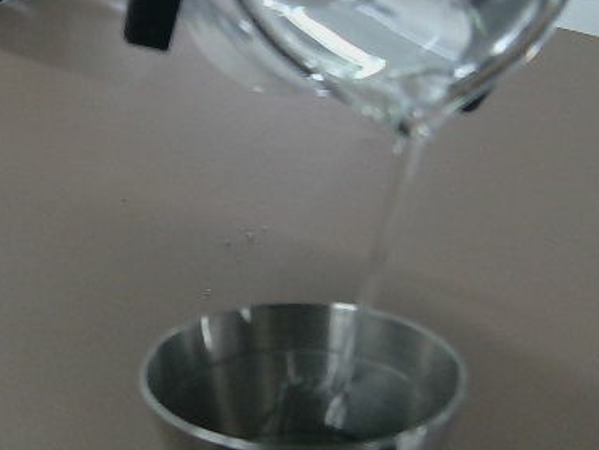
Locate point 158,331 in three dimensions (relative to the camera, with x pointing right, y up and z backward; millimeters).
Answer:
(-89, -68, -468)

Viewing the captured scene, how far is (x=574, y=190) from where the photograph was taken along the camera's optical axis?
0.725m

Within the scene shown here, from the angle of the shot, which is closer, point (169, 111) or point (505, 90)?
point (169, 111)

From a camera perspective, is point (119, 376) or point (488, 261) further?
point (488, 261)

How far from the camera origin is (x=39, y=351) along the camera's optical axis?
43.6 cm

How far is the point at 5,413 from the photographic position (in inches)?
15.49

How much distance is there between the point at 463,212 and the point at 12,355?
0.394 meters

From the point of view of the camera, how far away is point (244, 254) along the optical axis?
21.74 inches

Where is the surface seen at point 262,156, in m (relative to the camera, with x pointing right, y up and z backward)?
(-0.034, 0.062, -0.680)

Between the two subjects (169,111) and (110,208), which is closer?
(110,208)

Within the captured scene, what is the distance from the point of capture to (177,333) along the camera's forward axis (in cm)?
24.3

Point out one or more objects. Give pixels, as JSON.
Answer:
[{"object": "steel jigger", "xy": [305, 418]}]

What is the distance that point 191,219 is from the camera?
1.896ft

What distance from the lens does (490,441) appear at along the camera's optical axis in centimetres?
44.3

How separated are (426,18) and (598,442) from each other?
0.426 meters

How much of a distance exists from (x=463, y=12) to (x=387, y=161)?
619 millimetres

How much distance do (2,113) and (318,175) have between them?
0.973ft

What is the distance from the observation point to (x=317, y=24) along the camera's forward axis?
0.298 ft
